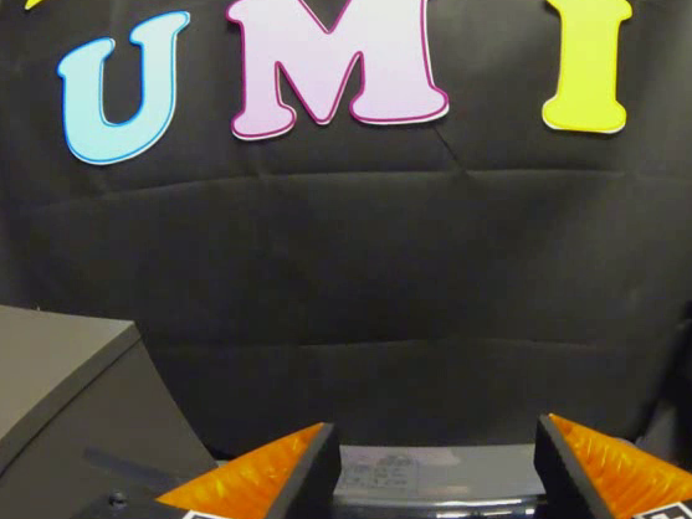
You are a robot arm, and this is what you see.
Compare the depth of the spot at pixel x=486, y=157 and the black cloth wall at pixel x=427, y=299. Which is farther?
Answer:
the black cloth wall at pixel x=427, y=299
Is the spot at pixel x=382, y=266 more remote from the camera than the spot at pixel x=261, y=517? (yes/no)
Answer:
yes
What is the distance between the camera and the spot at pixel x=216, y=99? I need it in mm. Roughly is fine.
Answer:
616 mm
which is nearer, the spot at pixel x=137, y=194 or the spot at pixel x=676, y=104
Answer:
the spot at pixel x=676, y=104
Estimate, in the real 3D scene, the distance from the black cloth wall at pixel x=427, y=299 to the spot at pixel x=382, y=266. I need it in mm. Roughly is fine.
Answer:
106 mm
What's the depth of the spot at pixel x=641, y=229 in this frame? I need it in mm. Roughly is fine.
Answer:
566 mm
